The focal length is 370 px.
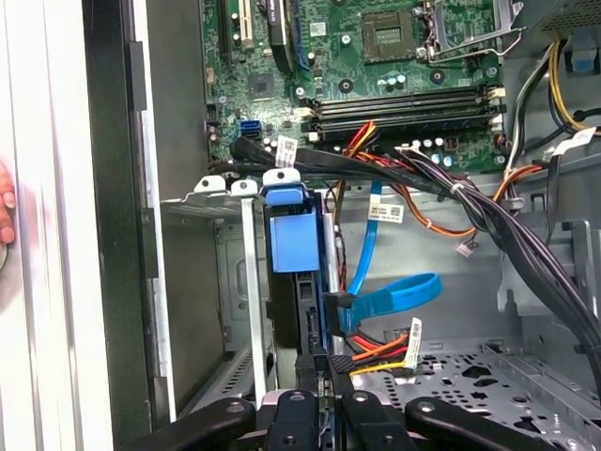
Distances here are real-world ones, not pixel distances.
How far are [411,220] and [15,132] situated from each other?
0.383m

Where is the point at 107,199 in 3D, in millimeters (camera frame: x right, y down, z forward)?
(-83, -13, 162)

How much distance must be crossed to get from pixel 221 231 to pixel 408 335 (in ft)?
0.653

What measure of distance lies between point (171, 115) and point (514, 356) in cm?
30.9

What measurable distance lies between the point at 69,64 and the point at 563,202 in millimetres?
427

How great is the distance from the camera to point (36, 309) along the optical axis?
35.4 centimetres

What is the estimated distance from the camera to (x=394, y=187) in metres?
0.267

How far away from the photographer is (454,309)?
0.318 metres

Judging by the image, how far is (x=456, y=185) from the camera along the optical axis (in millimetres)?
237

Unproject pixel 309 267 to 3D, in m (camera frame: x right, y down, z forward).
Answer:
(0.005, 0.017, 0.172)

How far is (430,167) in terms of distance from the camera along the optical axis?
0.812 feet

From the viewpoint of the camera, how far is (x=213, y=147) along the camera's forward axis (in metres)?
0.316

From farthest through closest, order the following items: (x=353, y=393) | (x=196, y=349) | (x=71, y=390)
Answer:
1. (x=71, y=390)
2. (x=196, y=349)
3. (x=353, y=393)

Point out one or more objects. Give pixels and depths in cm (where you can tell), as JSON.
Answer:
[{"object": "disk", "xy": [288, 240], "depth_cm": 17.3}, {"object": "multicoloured wire", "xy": [380, 350]}, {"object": "blue wire", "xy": [394, 296]}]

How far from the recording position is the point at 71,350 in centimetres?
35.0

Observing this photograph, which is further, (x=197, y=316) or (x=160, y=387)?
(x=197, y=316)

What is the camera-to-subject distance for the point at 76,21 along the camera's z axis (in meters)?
0.352

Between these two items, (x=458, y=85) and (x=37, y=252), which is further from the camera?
(x=37, y=252)
